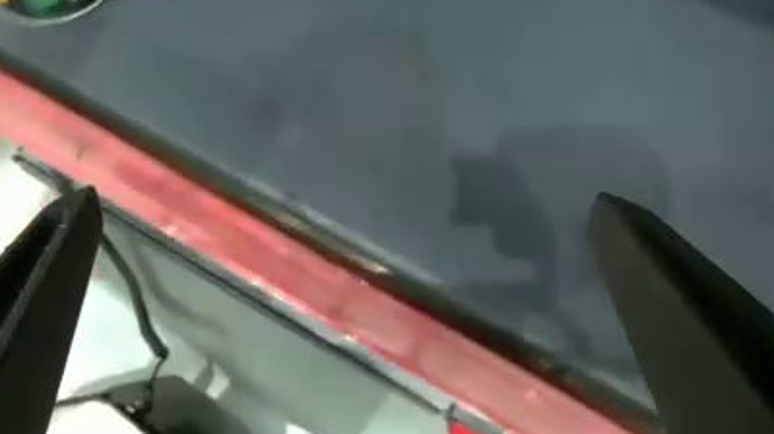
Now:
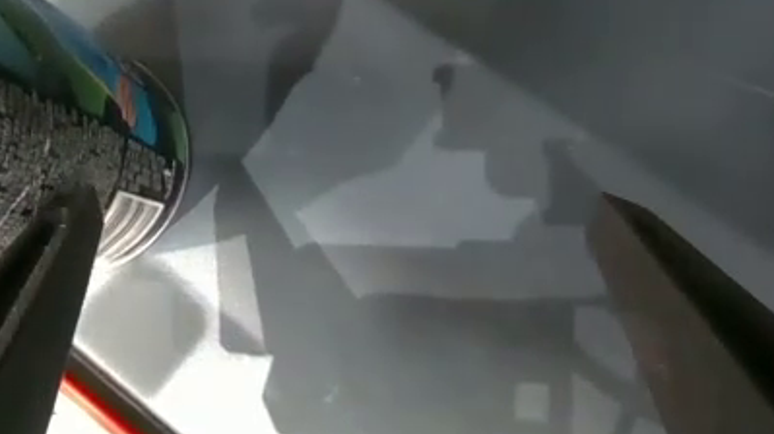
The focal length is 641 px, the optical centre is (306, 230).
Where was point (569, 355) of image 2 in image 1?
[366, 24]
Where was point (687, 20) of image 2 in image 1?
out of view
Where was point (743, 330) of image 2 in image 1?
on the gripper
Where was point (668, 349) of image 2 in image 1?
on the gripper
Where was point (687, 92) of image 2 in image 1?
out of view
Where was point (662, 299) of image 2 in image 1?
on the gripper
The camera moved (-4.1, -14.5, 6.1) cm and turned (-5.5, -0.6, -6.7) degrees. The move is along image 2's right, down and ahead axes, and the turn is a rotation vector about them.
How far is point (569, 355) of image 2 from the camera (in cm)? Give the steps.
Same point in image 1: (366, 24)
Lens distortion: small
Corrected for the turn = (366, 24) rotated by (5.5, 0.6, 6.7) degrees = (403, -37)
Disparity in y = -37 - 355 = -392 px
Pixels from centre = -37 - 230 = -267 px
Depth = (focal length * move down - pixels from centre * move ahead) / disparity = (641 * (-14.5) - (-267) * 6.1) / (-392) = (-9294.5 - (-1628.7)) / (-392) = -7665.8 / (-392) = 19.6 cm
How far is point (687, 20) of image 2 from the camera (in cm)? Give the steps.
Same point in image 1: out of view, so can't triangulate
Estimated depth ≈ 20.6 cm
